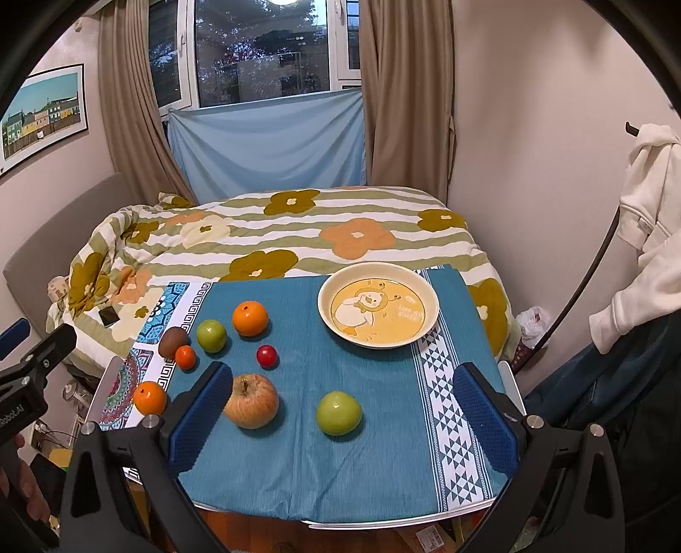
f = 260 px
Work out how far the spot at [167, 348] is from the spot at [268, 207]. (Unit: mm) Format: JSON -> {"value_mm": 1017}
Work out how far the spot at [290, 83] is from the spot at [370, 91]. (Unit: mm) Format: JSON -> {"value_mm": 490}
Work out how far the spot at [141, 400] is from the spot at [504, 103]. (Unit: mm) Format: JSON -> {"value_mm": 1417}
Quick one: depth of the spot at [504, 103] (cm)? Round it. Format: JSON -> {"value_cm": 71}
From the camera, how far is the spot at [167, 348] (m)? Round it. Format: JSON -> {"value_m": 0.36}
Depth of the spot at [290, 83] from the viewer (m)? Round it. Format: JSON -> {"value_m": 1.19}
